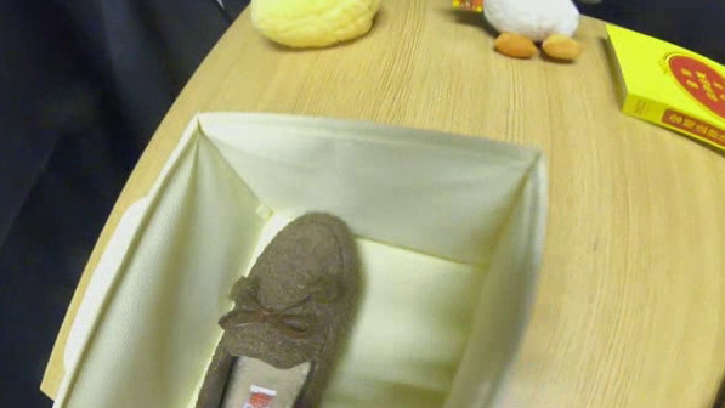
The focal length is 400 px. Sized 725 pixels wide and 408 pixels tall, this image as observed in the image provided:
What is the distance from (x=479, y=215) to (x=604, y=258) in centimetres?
17.2

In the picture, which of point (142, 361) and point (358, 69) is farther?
point (358, 69)

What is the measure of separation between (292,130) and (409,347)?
0.206 m

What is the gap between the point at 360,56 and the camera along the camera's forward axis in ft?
1.603

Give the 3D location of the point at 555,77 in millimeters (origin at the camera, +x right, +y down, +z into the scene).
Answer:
(242, -184, 424)

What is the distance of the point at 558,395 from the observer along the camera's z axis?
0.263 metres

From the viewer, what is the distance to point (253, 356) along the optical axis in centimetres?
24.9

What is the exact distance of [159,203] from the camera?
219 mm

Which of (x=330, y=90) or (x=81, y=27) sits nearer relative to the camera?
(x=330, y=90)

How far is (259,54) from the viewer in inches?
21.04

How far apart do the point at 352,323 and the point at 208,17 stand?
953mm

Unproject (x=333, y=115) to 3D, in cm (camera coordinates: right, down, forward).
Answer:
(-2.9, -11.7, 45.0)

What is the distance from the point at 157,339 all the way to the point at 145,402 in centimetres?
6.0

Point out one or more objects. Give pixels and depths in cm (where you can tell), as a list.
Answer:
- brown fuzzy shoe (289, 304): 26.5 cm
- yellow bun-shaped plush (317, 3): 43.3 cm
- wooden table (646, 278)
- yellow flat box (694, 101)
- cream fabric storage box (162, 304): 23.2 cm

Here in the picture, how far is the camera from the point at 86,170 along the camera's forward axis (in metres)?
0.776

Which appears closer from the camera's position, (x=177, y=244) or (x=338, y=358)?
(x=177, y=244)

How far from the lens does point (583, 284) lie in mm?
307

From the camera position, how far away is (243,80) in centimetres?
51.5
